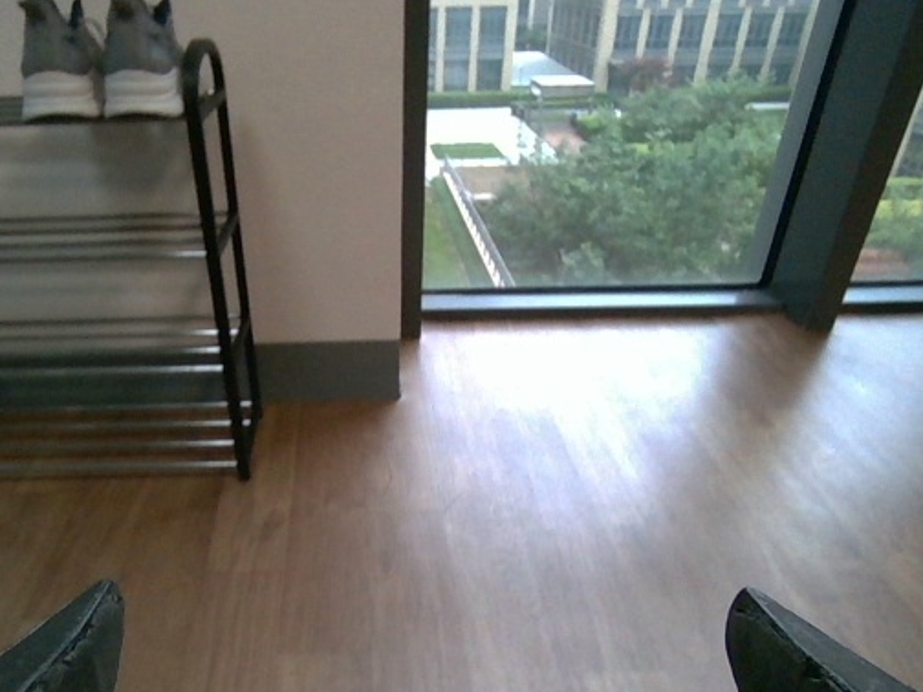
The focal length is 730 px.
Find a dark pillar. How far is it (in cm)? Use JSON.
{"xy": [854, 141], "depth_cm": 128.9}
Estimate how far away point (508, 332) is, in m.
1.44
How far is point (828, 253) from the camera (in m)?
1.37
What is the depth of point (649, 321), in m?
1.49
